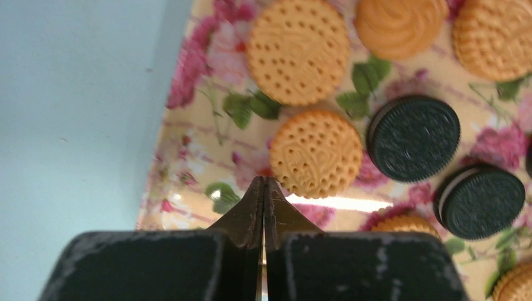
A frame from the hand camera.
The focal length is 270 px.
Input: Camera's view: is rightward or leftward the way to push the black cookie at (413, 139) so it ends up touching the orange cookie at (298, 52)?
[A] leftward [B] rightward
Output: A
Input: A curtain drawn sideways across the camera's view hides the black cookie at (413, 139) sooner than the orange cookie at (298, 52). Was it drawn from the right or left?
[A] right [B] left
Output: A
